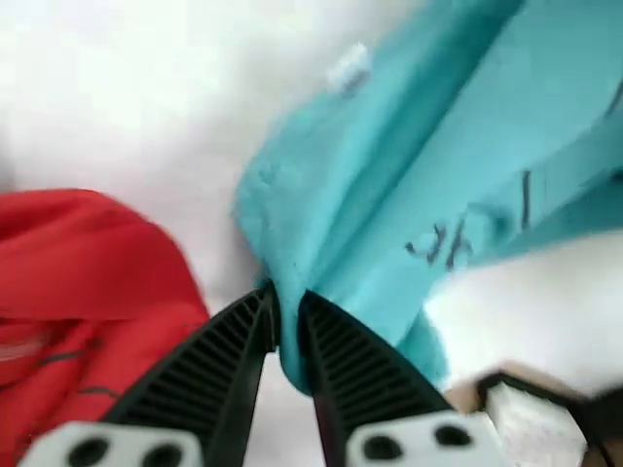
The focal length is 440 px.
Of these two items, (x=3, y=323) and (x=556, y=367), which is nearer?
(x=3, y=323)

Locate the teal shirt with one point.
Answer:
(389, 186)

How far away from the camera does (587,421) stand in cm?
24.7

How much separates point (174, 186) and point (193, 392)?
0.120 meters

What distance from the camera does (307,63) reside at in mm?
170

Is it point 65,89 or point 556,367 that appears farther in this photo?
point 556,367

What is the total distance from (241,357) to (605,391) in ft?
0.788

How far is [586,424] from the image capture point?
0.812 ft

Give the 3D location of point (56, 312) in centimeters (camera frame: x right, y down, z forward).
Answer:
(-8.7, 2.8, 15.1)

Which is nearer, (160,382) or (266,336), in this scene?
(160,382)

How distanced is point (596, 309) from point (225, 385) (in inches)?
8.17

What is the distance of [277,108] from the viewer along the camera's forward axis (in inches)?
6.97

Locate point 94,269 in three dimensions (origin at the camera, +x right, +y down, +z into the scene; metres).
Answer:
(-0.080, 0.014, 0.163)

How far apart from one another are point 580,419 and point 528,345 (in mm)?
62

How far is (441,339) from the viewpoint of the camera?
22.8 centimetres

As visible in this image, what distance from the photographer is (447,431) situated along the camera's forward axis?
76mm

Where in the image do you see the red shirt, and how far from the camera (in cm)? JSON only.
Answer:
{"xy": [79, 282], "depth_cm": 15.7}

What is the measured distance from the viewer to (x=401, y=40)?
0.524 ft

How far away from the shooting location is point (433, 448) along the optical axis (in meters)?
0.071
